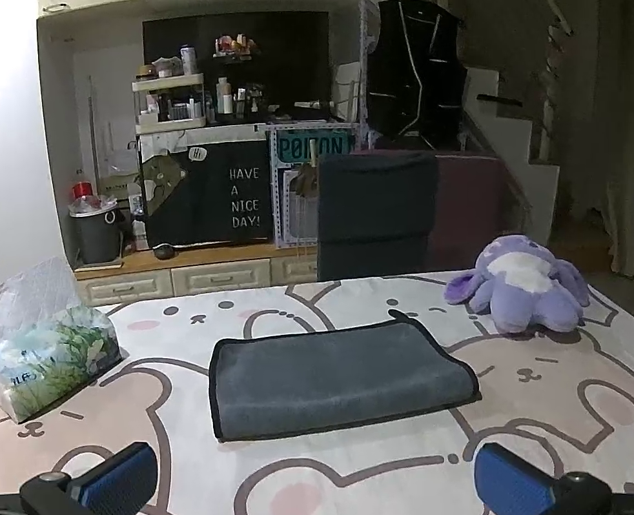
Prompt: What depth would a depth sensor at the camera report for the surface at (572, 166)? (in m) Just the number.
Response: 2.89

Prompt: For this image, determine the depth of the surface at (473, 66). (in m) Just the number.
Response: 2.19

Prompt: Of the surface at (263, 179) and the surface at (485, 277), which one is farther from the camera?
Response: surface at (263, 179)

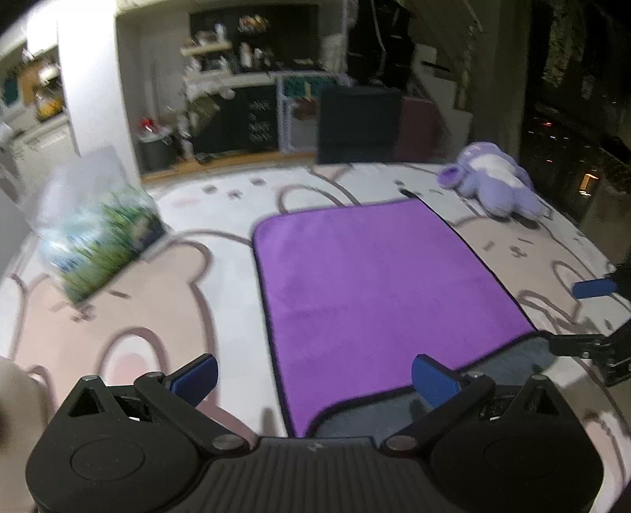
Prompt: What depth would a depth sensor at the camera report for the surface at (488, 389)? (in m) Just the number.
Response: 0.08

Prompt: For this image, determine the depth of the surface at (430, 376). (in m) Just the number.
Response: 0.12

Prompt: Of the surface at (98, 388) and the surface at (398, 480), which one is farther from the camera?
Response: surface at (98, 388)

